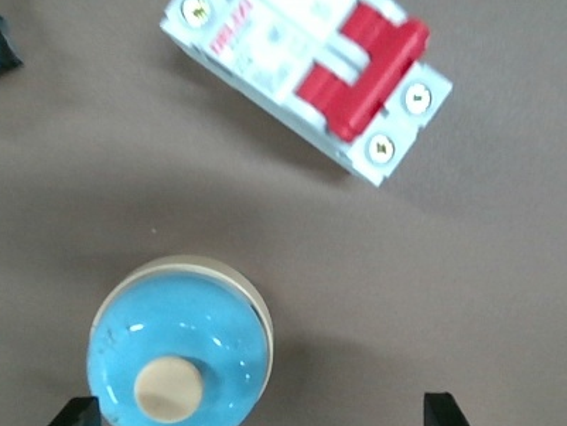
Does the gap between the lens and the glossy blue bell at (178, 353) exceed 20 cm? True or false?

false

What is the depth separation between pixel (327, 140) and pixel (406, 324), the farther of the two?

roughly 7.1 cm

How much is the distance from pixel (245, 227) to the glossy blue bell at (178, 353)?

roughly 5.1 cm

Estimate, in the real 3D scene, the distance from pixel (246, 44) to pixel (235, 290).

roughly 8.6 cm

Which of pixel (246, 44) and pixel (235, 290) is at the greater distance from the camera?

pixel (235, 290)

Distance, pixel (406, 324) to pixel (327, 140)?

roughly 9.9 cm

